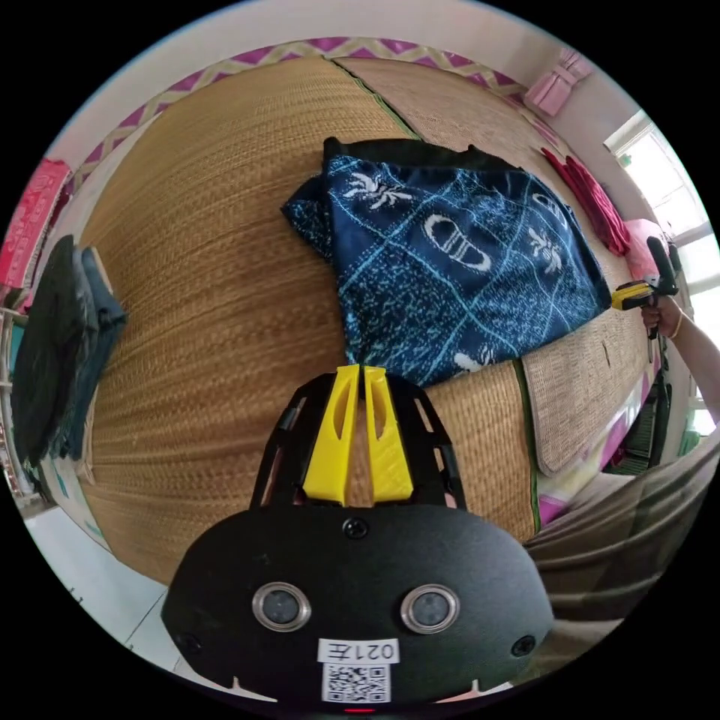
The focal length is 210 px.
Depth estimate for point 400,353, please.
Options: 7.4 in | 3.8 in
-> 7.4 in
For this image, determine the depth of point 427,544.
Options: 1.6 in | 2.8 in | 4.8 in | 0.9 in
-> 1.6 in
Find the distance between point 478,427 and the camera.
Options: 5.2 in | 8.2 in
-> 8.2 in
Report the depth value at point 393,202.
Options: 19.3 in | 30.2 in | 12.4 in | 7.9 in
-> 7.9 in
